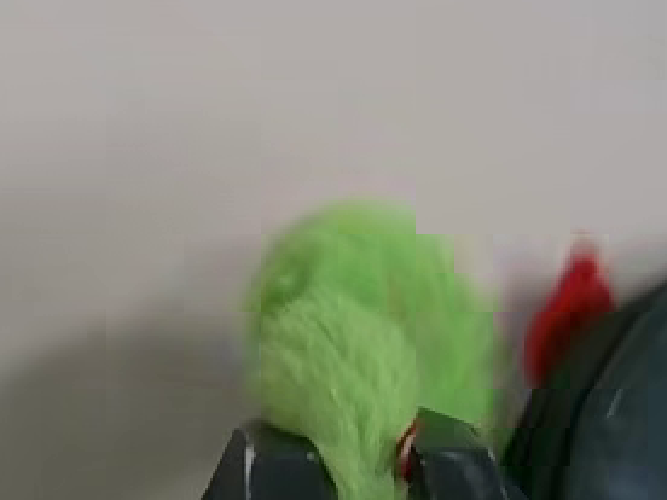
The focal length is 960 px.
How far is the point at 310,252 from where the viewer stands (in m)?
0.109

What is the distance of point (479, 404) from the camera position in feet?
0.349

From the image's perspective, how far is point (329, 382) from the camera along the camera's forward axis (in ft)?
0.272

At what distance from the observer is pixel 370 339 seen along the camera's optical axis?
0.289 ft

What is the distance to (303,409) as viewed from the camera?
0.270 feet

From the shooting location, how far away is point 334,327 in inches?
3.51

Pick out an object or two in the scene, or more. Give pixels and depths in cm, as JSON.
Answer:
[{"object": "fuzzy green tuft", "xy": [366, 322], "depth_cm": 9.1}]

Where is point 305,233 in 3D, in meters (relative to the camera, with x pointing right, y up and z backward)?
(-0.003, 0.002, -0.112)

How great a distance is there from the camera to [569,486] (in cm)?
11.0

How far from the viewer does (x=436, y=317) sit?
4.14 inches
